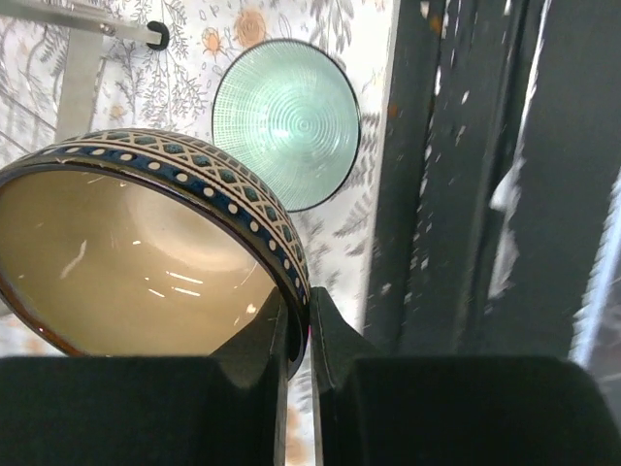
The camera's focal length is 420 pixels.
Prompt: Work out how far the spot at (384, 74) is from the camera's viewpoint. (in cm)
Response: It's about 30.1 centimeters away.

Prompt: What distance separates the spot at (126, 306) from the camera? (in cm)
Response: 17.7 centimeters, roughly.

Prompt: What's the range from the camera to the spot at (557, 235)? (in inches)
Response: The spot at (557, 235) sits about 10.8 inches away.

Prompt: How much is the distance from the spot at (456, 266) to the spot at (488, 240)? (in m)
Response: Straight line: 0.030 meters.

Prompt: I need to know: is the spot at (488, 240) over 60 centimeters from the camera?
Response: no

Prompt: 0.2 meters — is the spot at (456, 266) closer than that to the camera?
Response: no

